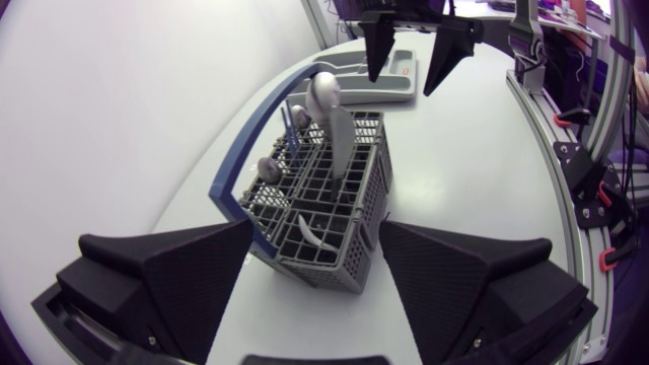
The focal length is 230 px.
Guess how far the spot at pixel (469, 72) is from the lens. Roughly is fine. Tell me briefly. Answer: Roughly 49cm from the viewpoint.
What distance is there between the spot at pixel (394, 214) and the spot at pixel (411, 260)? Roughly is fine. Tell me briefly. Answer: ~26cm
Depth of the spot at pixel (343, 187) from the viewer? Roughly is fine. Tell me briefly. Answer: Looks like 23cm.
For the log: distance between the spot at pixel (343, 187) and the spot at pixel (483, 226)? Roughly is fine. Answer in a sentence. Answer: That's roughly 21cm.
